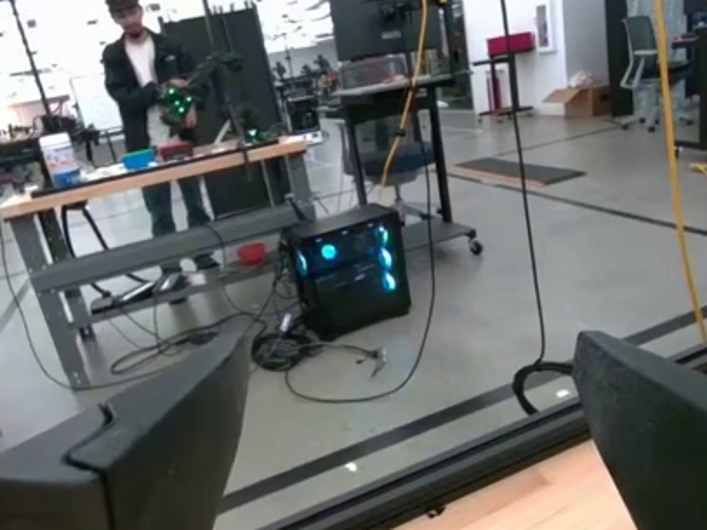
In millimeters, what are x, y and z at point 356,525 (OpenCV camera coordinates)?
(2, 153, 332)

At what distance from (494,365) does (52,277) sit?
1.549 meters

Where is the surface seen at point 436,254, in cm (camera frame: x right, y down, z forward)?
(42.9, -5.5, 289.4)

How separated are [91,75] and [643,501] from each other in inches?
167.62

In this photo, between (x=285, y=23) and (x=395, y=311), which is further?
(x=285, y=23)

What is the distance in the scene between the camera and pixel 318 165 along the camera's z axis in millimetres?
3601

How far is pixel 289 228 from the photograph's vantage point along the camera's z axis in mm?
2331

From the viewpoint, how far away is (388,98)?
2.479 metres

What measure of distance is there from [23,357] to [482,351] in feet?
6.623

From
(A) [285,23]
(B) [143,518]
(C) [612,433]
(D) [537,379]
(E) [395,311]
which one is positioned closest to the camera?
(B) [143,518]

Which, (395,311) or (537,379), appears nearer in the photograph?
(537,379)

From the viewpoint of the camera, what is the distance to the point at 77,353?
2206 millimetres

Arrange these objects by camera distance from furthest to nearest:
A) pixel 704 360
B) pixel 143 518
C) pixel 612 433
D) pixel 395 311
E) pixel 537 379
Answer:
pixel 395 311 → pixel 537 379 → pixel 704 360 → pixel 612 433 → pixel 143 518

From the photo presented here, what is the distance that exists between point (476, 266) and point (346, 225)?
74.7 cm

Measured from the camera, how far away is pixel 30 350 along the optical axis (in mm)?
2583

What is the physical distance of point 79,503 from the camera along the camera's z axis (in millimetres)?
55

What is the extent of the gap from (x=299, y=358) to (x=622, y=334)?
1.153 metres

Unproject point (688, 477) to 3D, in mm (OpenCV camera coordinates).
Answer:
(45, 28, 75)

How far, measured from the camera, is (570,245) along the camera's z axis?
2.642 metres

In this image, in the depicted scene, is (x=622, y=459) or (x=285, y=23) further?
(x=285, y=23)

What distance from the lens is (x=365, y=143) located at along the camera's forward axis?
2.647m

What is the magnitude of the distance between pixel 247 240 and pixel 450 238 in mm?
1249

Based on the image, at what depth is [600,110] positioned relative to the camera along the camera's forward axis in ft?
16.088
